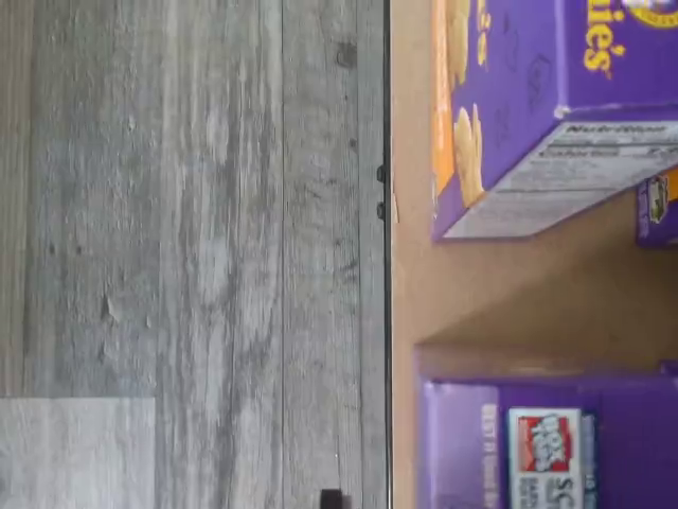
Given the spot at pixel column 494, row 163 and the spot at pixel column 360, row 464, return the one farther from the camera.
The spot at pixel column 360, row 464
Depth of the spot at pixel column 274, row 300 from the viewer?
38.8 centimeters
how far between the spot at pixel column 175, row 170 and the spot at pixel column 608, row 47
31.4 centimeters
